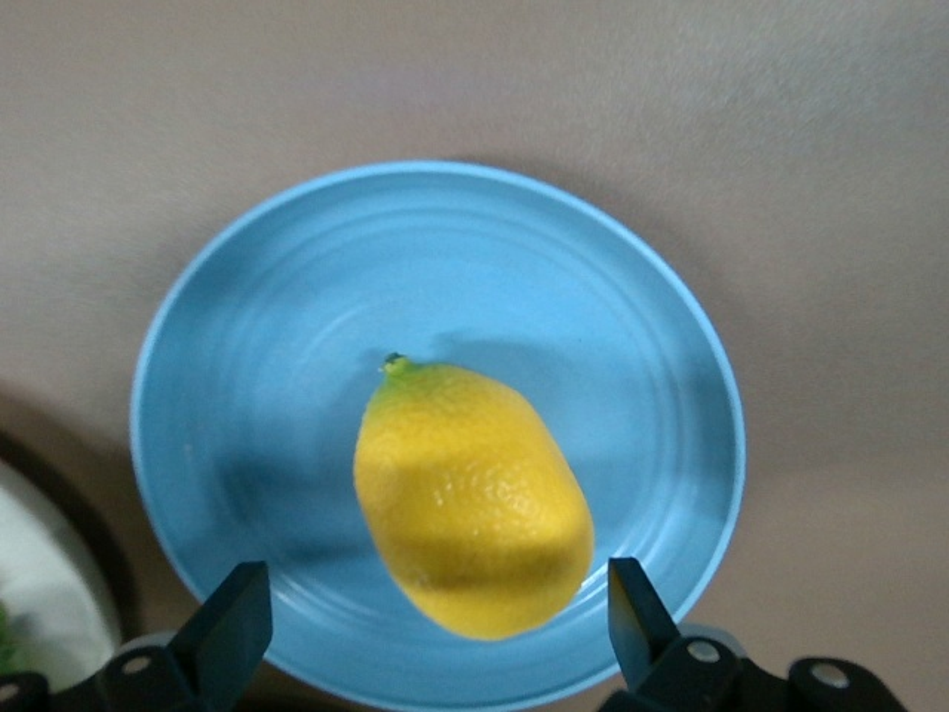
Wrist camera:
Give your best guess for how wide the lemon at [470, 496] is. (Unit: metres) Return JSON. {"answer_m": 0.059}
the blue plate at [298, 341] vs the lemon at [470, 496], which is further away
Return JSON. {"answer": "blue plate"}
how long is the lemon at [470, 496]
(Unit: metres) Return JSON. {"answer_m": 0.091}
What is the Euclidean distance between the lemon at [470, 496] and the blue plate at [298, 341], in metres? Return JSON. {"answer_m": 0.087}
